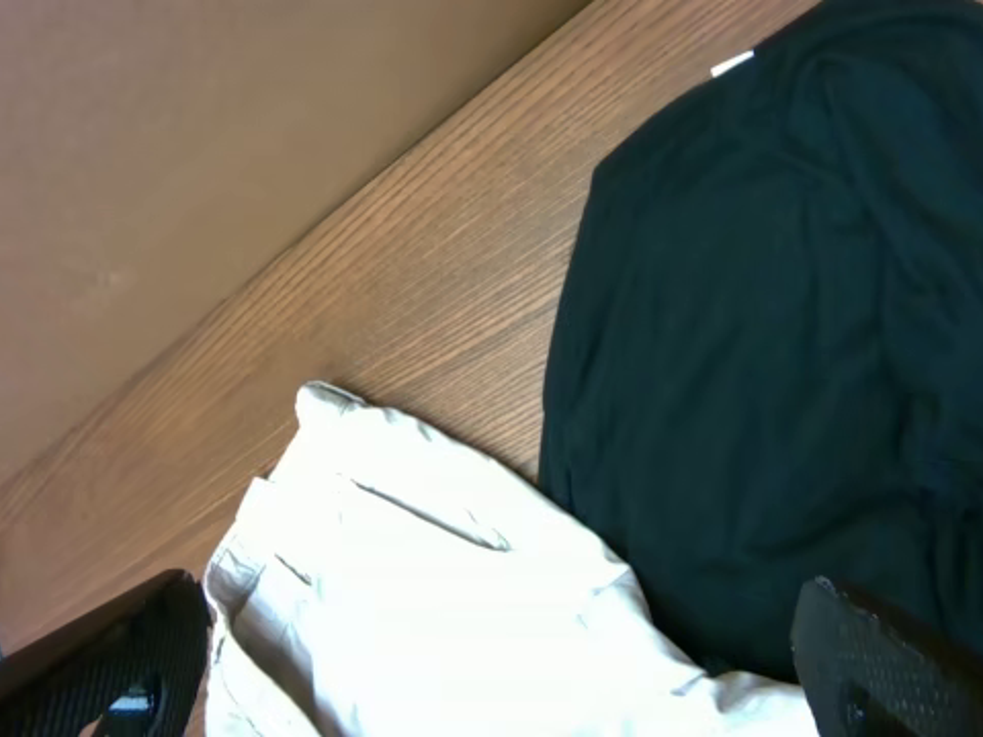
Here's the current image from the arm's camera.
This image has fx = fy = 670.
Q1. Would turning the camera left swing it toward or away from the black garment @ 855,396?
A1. Away from

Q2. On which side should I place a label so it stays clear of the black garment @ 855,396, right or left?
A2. Left

